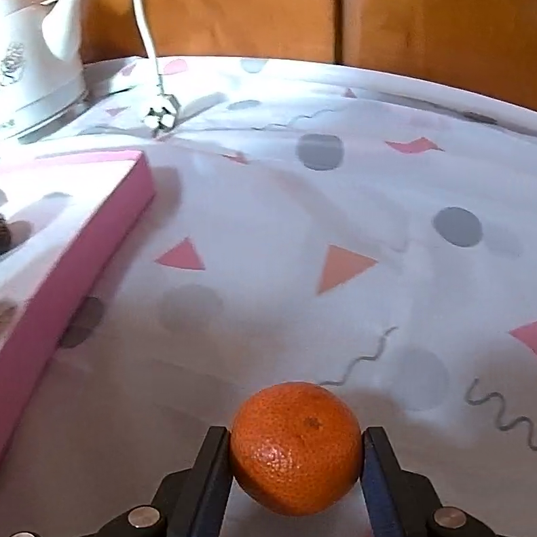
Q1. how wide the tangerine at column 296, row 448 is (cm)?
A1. 3.6 centimetres

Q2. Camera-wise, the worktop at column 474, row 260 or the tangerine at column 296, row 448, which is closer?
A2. the tangerine

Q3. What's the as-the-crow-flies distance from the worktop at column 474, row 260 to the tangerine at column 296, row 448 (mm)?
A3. 162 millimetres

